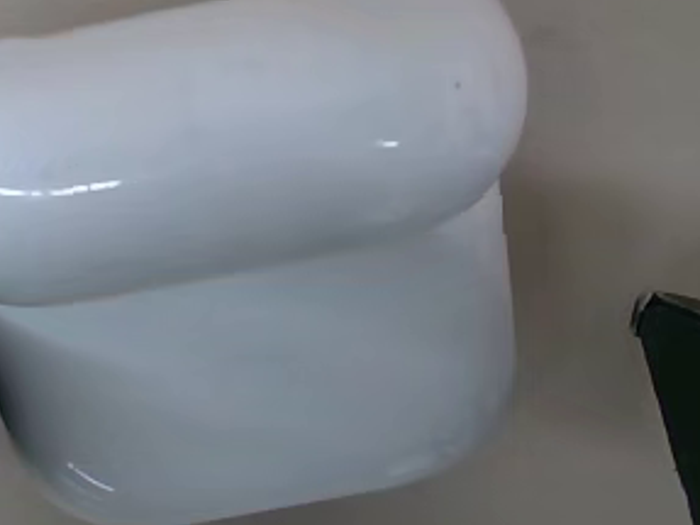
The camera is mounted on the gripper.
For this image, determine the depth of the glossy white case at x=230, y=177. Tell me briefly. Looks like 7 centimeters.
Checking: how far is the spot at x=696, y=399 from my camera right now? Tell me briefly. Depth: 9 centimeters.
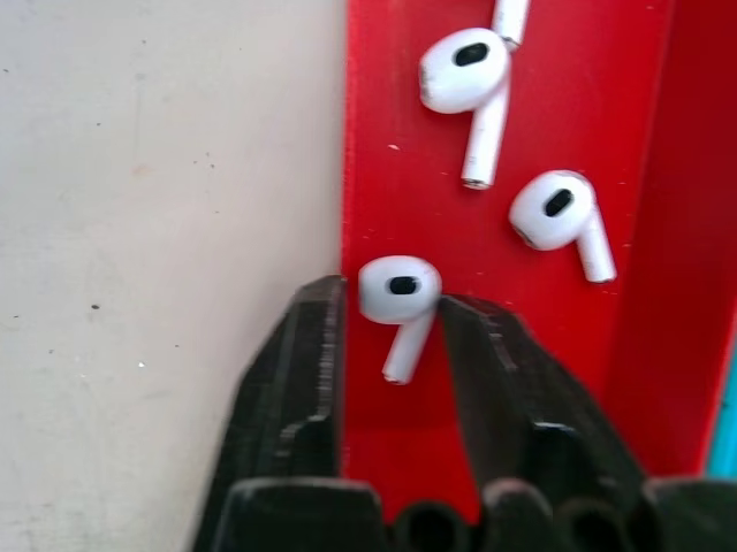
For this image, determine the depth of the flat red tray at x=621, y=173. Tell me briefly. Looks like 11 centimeters.
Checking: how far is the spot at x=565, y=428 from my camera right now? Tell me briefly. Depth: 6 centimeters.
